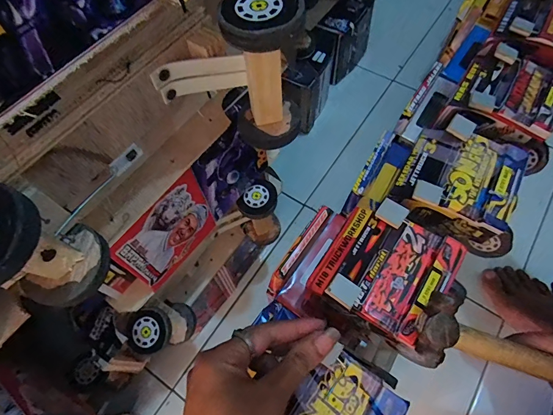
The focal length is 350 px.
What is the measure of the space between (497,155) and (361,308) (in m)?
0.213

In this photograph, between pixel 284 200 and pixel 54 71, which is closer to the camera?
pixel 54 71

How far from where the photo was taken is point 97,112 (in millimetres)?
217

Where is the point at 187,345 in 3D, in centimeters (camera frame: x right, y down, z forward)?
(-15.1, 23.4, 60.1)

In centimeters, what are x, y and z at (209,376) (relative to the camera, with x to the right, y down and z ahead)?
(-4.3, 10.9, 22.7)

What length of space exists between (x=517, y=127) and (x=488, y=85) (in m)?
0.064

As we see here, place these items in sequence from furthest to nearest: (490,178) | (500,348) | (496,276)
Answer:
1. (496,276)
2. (490,178)
3. (500,348)

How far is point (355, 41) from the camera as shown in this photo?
780mm

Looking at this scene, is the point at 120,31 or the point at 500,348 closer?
the point at 120,31

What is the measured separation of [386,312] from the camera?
28.9 centimetres

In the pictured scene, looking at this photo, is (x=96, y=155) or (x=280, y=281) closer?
(x=96, y=155)

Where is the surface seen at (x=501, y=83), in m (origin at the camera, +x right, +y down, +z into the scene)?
(0.255, -0.140, 0.401)

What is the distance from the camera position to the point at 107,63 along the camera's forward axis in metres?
0.230

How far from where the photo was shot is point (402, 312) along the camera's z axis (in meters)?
0.288

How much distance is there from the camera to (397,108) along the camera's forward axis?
85.2 centimetres

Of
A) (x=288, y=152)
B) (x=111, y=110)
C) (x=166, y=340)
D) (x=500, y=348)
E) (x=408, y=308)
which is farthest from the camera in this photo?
(x=288, y=152)

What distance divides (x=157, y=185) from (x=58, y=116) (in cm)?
8.9

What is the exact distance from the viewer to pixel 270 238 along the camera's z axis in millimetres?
513

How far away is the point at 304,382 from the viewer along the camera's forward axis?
10.85 inches

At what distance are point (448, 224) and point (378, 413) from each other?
191 mm

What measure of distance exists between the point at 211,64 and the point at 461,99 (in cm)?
30.8

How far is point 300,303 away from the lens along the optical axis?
1.251 ft

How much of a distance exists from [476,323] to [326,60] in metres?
0.559
